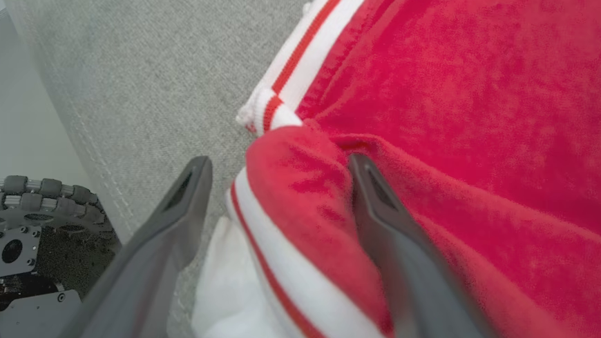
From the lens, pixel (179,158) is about 12.8 cm away.
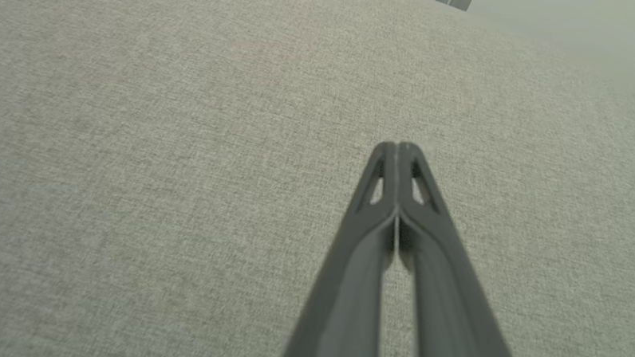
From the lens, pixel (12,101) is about 20.4 cm away.
